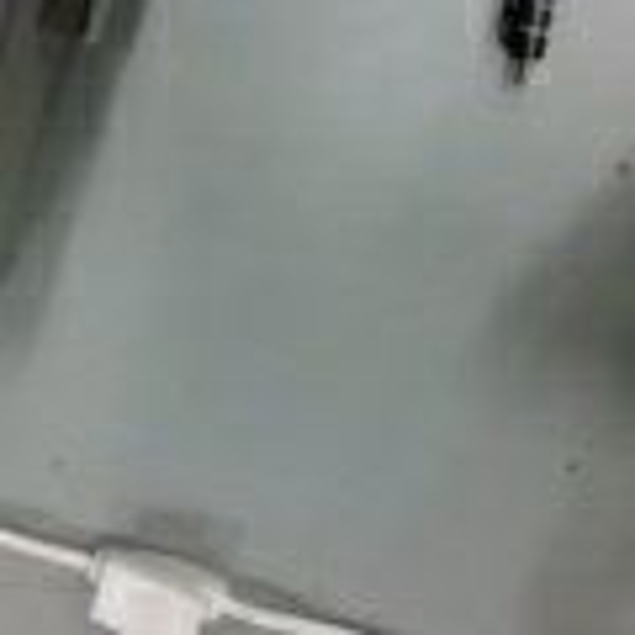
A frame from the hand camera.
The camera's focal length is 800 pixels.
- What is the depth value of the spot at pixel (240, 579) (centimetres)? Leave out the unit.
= 35
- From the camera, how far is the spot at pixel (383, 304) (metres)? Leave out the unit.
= 0.31
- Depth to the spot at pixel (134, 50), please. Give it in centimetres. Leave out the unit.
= 27
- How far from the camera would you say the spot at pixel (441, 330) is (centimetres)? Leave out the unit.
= 31
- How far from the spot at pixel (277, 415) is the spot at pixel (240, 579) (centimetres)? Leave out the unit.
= 8
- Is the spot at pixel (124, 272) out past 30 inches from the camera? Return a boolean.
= false
